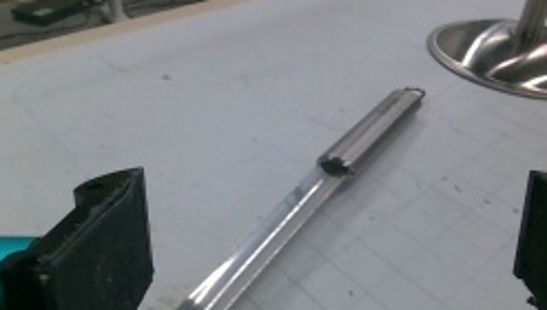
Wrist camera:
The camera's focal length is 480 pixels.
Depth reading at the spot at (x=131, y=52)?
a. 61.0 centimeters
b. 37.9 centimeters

b. 37.9 centimeters

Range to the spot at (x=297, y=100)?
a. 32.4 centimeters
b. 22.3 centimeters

a. 32.4 centimeters

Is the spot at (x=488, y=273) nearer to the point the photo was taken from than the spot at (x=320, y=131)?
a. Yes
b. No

a. Yes

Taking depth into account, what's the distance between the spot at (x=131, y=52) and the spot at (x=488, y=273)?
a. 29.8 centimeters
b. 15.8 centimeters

a. 29.8 centimeters

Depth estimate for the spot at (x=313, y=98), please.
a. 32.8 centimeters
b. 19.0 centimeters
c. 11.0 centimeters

a. 32.8 centimeters

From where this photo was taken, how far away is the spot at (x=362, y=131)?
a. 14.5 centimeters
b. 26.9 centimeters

b. 26.9 centimeters

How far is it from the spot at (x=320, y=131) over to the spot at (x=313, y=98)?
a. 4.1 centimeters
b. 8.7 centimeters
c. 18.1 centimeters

a. 4.1 centimeters

